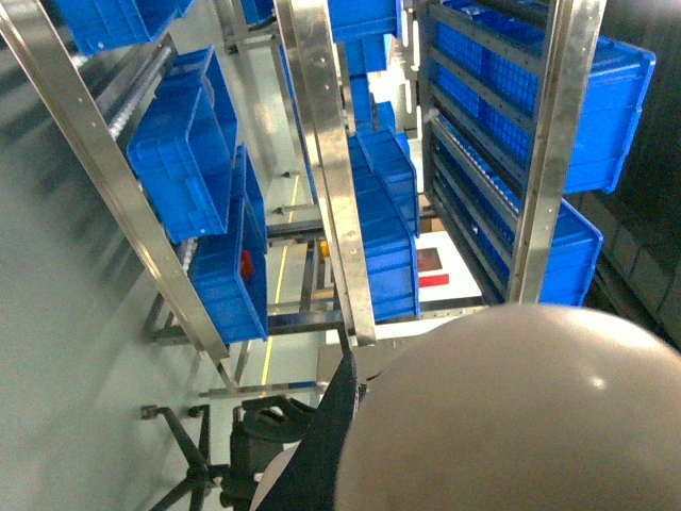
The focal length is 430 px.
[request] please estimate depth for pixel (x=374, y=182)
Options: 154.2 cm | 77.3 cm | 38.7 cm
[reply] 154.2 cm
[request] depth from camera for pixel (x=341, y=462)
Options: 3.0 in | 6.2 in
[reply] 3.0 in
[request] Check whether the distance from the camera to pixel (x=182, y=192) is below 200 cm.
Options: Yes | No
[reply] Yes
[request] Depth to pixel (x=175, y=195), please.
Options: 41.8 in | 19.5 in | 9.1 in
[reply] 41.8 in
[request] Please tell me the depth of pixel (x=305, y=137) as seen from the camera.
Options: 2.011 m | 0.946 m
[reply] 0.946 m
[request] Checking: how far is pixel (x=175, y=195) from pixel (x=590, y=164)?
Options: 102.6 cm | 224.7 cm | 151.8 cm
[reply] 102.6 cm
